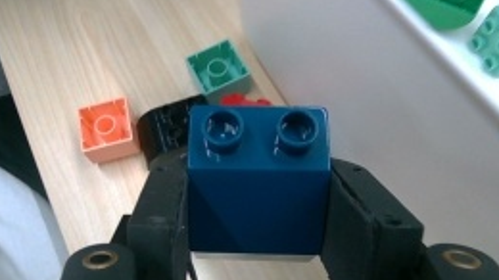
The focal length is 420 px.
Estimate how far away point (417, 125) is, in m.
0.139
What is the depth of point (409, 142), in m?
0.150
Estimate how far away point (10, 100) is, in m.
0.401
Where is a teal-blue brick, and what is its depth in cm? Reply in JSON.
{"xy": [256, 146], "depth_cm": 9.7}
